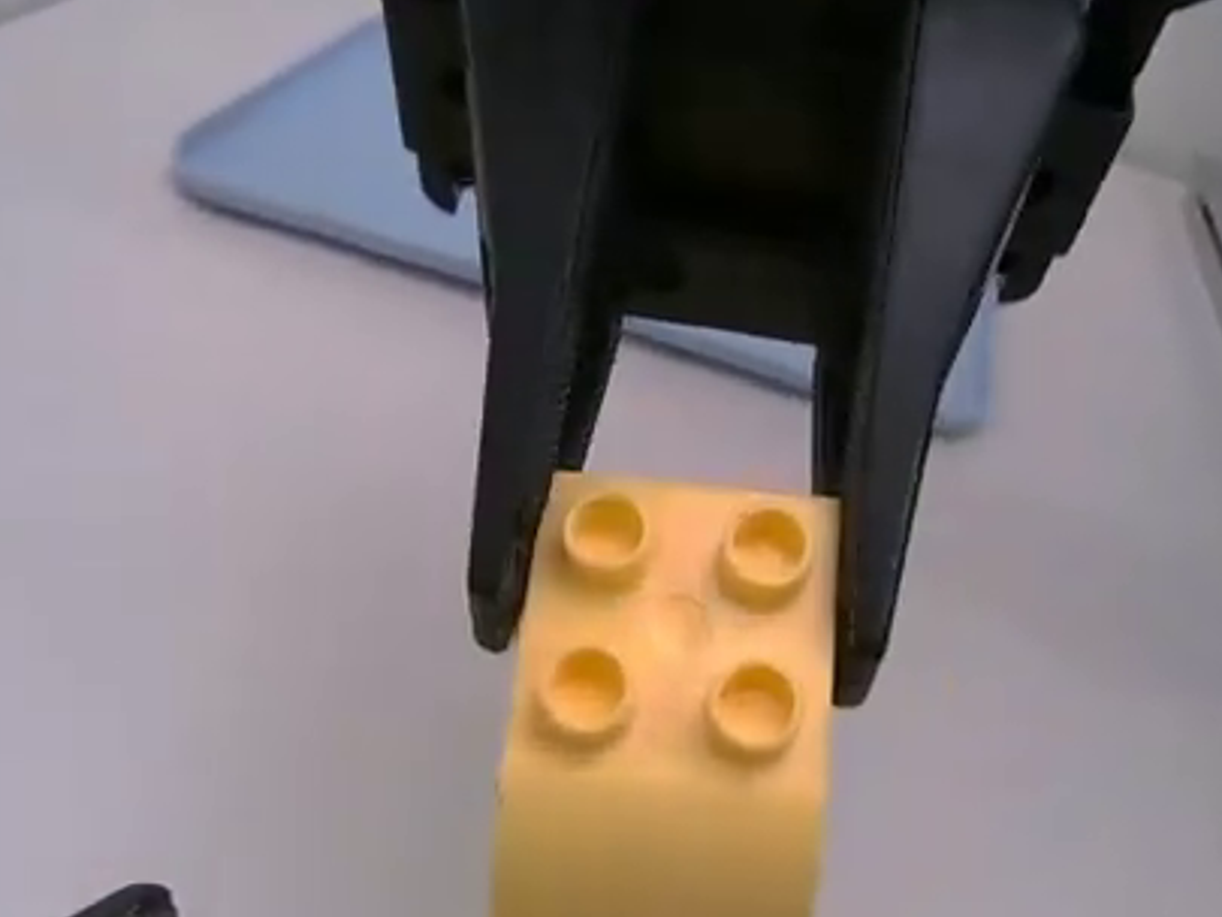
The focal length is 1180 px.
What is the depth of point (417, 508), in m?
0.391
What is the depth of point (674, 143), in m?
0.157
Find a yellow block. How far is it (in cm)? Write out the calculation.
Position in the image: (668, 837)
Edge pixels: (512, 709), (830, 736)
Span in the image = √((830 − 512)² + (736 − 709)²) = 319 px
Physical span ≈ 3.0 cm
Distance from the camera = focal length × physical span / span in the image = 1180 × 3.0 / 319 = 11.1 cm
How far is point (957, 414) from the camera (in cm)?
50.8
